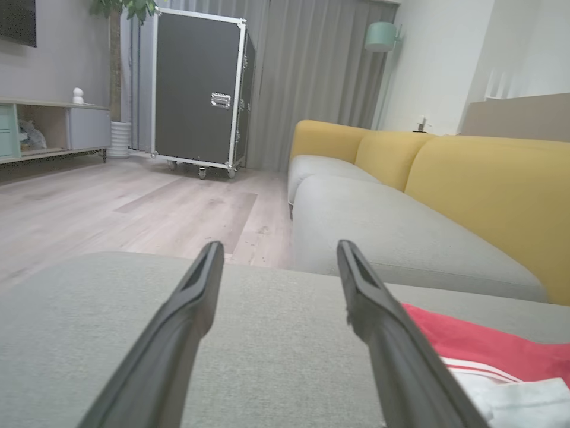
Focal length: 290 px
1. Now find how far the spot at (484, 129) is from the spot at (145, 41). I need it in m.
3.44 m
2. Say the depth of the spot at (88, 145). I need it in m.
2.32 m
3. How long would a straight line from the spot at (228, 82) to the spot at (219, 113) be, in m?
0.25 m
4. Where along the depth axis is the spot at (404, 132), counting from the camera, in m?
1.94 m
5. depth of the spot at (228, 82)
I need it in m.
2.40 m
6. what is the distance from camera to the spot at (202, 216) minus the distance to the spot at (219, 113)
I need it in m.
-0.76 m
